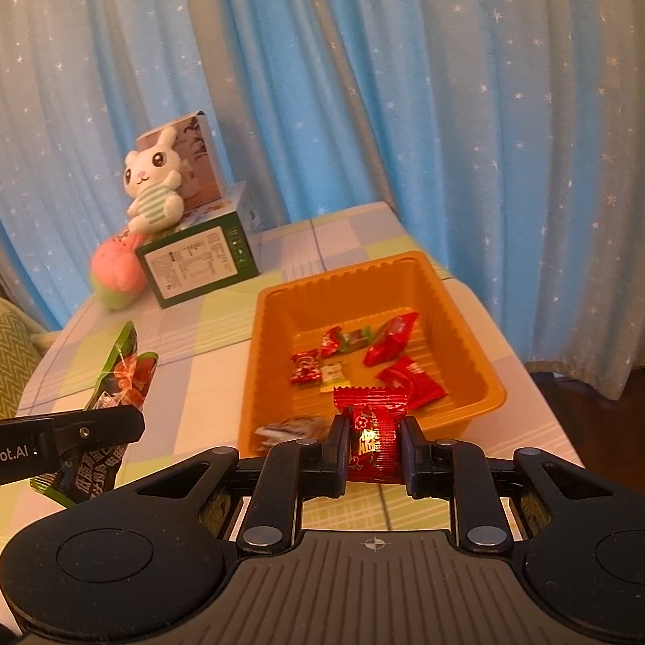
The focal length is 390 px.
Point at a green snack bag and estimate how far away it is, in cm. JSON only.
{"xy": [117, 387], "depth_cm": 16.3}
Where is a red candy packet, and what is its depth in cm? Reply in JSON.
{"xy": [373, 412], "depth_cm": 14.3}
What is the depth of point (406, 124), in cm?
78.9
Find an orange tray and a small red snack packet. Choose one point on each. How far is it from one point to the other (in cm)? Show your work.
Orange tray: at (353, 297), depth ≈ 49.4 cm
Small red snack packet: at (390, 341), depth ≈ 40.9 cm
Gap in the image plane ≈ 7.0 cm
Depth gap = 49.4 - 40.9 = 8.5 cm
Distance = sqrt(gap in the image plane^2 + depth gap^2) = sqrt(7.0^2 + 8.5^2) = 11.0 cm
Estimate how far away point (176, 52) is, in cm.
66.5
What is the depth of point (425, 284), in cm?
44.2
